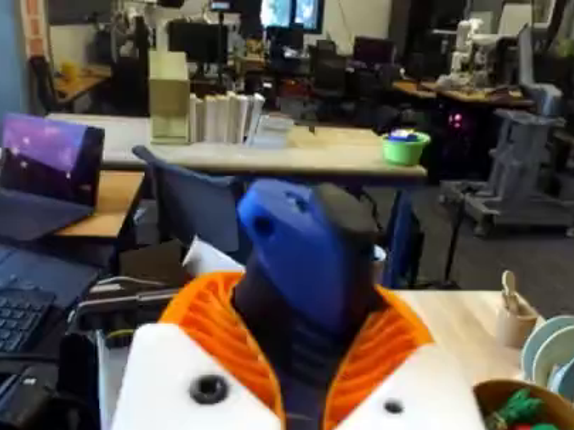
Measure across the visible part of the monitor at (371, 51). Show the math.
True span ≈ 44.5 cm
Endpoints: (353, 51), (394, 51)
Apparent span = 394 - 353 = 41 px
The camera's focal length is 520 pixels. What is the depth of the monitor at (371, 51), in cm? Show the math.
Depth = focal length * true span / apparent span = 520 * 44.5 / 41 = 564.4 cm
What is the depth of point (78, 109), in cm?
401.3
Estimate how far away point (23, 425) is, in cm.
35.3
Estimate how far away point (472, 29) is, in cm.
491.3
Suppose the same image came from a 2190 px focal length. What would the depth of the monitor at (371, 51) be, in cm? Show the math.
Depth = focal length * true span / apparent span = 2190 * 44.5 / 41 = 2377.0 cm
